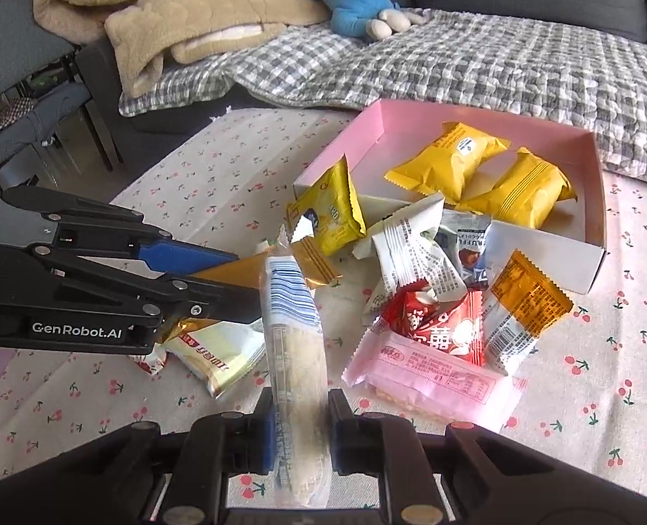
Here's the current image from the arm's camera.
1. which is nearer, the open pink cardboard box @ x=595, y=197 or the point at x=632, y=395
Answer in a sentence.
Between the point at x=632, y=395 and the open pink cardboard box @ x=595, y=197, the nearer to the camera turns out to be the point at x=632, y=395.
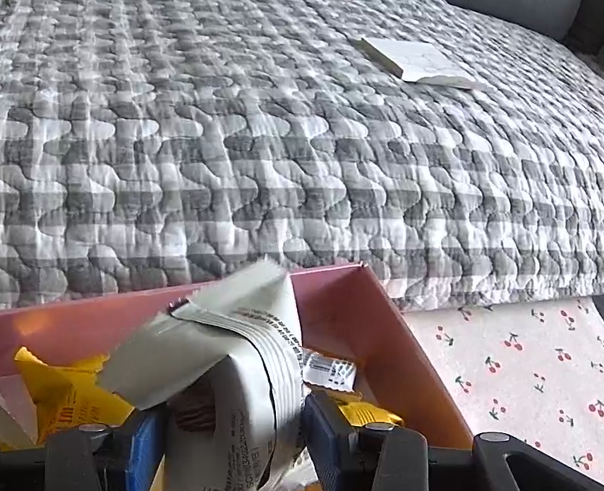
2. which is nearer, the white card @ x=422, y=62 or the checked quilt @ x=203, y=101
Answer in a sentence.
Between the checked quilt @ x=203, y=101 and the white card @ x=422, y=62, the nearer to the camera turns out to be the checked quilt.
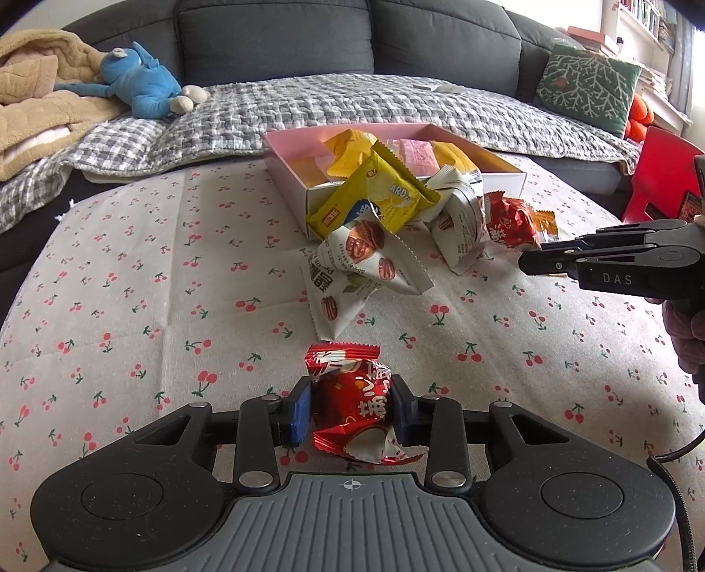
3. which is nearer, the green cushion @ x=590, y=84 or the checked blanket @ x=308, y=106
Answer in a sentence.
Between the checked blanket @ x=308, y=106 and the green cushion @ x=590, y=84, the nearer to the camera turns out to be the checked blanket.
